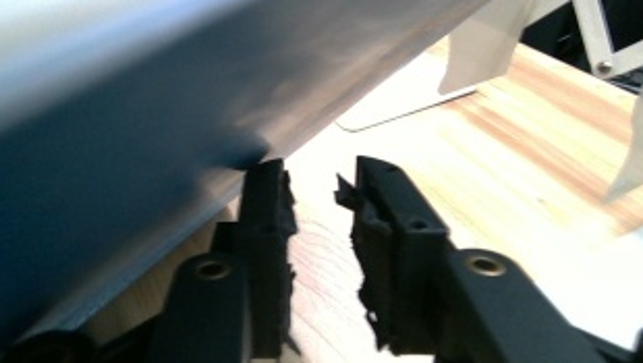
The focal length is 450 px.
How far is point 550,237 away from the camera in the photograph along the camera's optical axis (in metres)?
0.273

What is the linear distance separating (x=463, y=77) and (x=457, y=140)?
4.8cm

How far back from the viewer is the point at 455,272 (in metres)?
0.071

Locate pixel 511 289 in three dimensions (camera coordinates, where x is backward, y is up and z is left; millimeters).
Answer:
(-67, -15, -27)

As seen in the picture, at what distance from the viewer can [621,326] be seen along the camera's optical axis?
0.760ft

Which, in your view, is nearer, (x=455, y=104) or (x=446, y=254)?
(x=446, y=254)

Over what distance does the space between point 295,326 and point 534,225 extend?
6.19 inches

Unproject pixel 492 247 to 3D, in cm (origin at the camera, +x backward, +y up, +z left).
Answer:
(-26.4, -3.7, -9.5)

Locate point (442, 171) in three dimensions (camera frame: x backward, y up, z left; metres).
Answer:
(-0.311, 0.007, -0.080)

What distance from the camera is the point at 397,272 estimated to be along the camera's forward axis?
0.265 feet

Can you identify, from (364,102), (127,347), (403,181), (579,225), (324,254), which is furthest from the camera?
(364,102)

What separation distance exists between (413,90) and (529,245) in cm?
16.8

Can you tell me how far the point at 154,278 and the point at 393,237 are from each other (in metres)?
0.182

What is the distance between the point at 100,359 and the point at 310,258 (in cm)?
19.2

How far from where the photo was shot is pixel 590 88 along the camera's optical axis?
410 millimetres

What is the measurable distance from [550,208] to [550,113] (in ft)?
0.382

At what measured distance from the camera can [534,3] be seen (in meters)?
0.336

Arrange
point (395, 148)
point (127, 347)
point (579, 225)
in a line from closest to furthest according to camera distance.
point (127, 347) < point (579, 225) < point (395, 148)

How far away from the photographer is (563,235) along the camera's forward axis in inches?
10.83

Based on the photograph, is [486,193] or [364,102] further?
[364,102]

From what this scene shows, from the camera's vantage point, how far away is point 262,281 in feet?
0.254

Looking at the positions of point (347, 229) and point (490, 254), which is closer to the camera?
point (490, 254)

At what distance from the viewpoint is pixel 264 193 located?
90 mm
